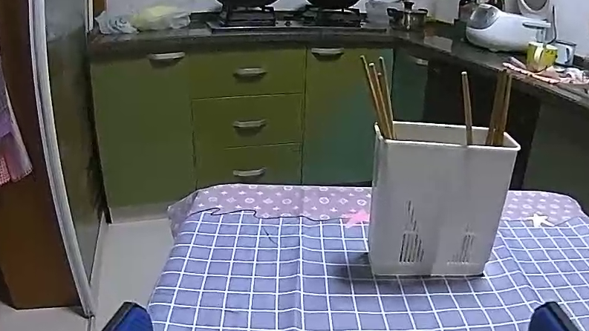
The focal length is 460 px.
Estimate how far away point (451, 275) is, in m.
0.498
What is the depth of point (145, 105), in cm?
166.7
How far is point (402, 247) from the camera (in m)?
0.478
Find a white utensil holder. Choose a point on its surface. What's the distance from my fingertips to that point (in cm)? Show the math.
Where the fingertips would meet: at (338, 300), depth: about 13.1 cm
White utensil holder: at (440, 191), depth: about 44.7 cm
Forward = object depth - fingertip depth = 44.7 - 13.1 = 31.6 cm
Right of the fingertips: about 10.1 cm
Down from the fingertips: about -2.4 cm
Distance = sqrt(forward^2 + right^2 + down^2) = sqrt(31.6^2 + 10.1^2 + (-2.4)^2) = 33.3 cm
